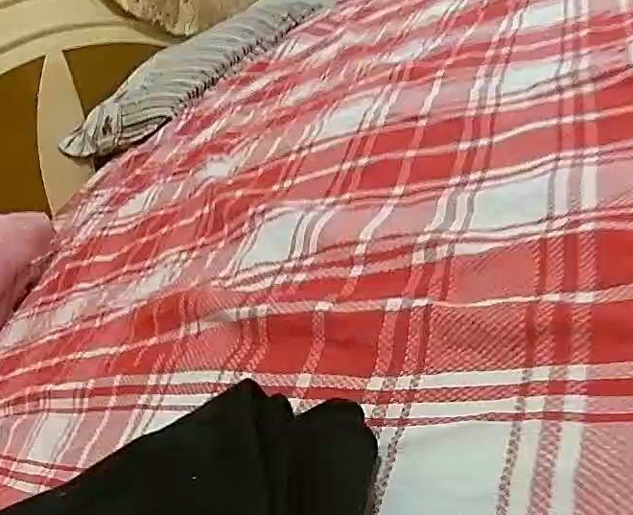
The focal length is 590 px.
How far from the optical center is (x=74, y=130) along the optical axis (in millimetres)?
1301

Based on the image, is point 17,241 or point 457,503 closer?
point 457,503

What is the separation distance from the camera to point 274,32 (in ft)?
4.468

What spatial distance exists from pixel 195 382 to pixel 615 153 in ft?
0.833

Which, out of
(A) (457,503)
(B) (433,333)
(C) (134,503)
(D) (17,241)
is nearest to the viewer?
(A) (457,503)

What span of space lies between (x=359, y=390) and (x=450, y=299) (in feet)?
0.186

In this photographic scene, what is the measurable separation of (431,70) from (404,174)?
0.619 feet

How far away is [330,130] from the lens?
1.674 ft

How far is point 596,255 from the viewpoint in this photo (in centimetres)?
22.4

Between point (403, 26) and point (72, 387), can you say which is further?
point (403, 26)

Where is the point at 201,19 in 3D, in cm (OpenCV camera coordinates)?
(-36.7, -69.9, 161.9)

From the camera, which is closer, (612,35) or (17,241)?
(612,35)

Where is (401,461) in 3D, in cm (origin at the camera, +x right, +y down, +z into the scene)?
(2.9, 7.3, 19.9)

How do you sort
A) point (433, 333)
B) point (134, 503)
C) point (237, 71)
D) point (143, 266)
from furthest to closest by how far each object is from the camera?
point (237, 71), point (143, 266), point (433, 333), point (134, 503)

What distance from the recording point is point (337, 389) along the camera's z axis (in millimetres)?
248

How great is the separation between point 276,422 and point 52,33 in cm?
139.3

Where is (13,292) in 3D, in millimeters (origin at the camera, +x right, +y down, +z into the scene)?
(-461, 26, 806)

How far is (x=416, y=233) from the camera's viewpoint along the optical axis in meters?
0.312

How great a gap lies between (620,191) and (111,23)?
57.97 inches

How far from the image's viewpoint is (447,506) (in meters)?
0.174

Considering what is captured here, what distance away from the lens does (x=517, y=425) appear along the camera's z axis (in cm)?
18.2

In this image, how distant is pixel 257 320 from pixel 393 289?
0.265 feet

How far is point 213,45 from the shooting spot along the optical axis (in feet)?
4.303
